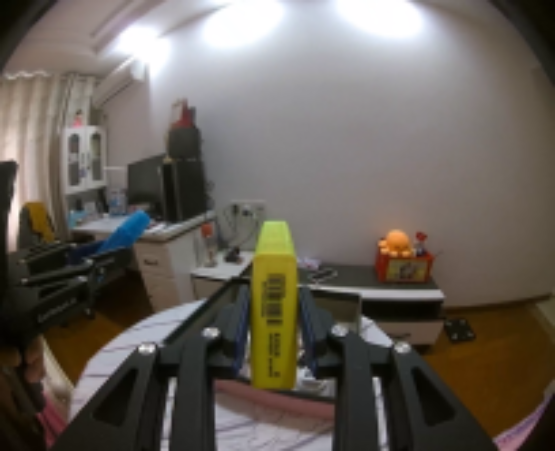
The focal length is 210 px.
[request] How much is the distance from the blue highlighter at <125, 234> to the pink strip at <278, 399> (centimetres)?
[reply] It comes to 25.0cm.
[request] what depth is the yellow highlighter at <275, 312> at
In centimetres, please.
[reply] Close to 10.3cm.
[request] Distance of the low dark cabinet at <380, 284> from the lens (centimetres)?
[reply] That's 104.6cm.
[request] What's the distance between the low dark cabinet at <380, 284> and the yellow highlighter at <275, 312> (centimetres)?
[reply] Roughly 112.8cm in a straight line.
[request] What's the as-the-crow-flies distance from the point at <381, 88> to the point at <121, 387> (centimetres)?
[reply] Estimated: 147.4cm.
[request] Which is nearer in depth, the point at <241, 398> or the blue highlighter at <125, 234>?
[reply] It's the blue highlighter at <125, 234>.
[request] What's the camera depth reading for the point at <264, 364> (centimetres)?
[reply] I'd say 9.4cm.
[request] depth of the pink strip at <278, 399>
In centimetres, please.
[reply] 20.8cm or so.
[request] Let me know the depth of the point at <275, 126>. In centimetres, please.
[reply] 119.3cm, roughly.
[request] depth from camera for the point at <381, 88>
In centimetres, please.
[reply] 93.3cm or so.
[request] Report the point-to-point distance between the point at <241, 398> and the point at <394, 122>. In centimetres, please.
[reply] They're about 139.8cm apart.
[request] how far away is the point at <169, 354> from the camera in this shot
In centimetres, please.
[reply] Roughly 6.5cm from the viewpoint.
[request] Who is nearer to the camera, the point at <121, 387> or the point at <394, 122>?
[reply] That's the point at <121, 387>.
